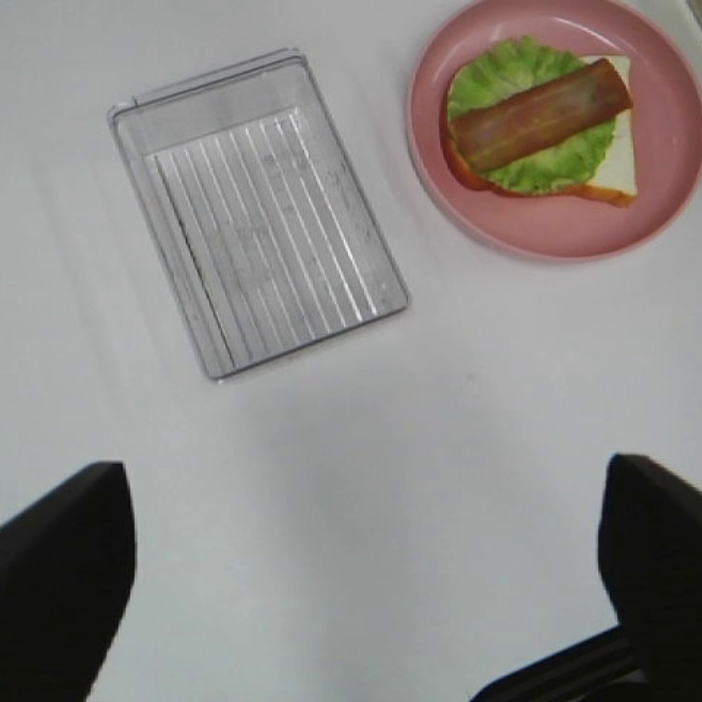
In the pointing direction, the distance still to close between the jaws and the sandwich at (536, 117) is 16.1 in.
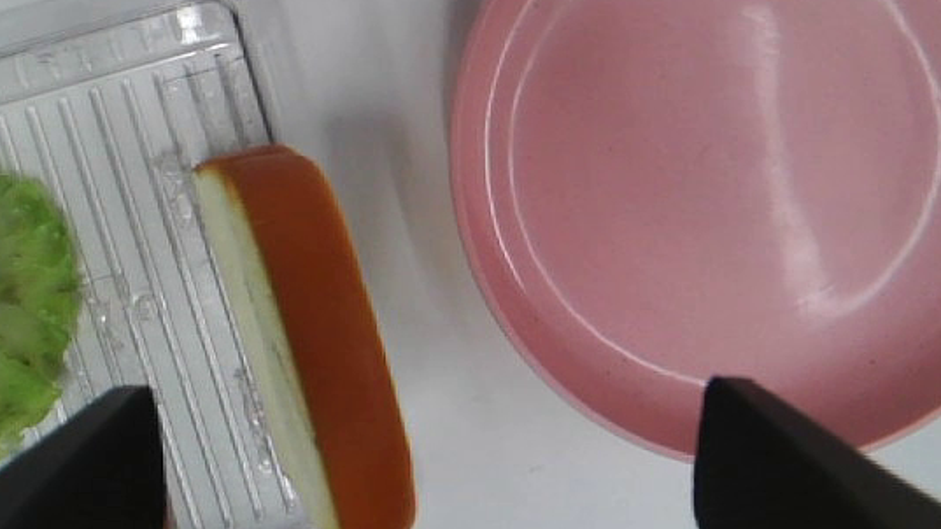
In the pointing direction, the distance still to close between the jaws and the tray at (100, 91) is 7.6 in.
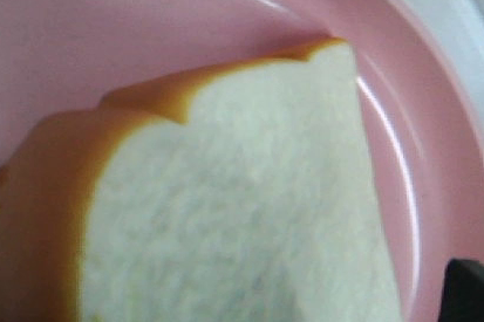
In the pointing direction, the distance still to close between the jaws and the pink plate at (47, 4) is 2.6 in.
